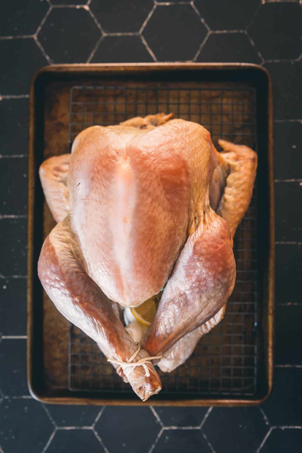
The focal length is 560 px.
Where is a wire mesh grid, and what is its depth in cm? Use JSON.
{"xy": [242, 310], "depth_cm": 82.7}
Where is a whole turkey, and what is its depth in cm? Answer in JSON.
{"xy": [144, 237], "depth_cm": 62.5}
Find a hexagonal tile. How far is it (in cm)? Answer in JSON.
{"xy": [174, 32], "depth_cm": 85.2}
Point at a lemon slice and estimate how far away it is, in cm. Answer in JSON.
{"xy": [146, 311], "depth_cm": 71.2}
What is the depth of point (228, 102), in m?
0.831
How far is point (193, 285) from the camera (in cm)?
64.2
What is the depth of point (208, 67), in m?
0.787
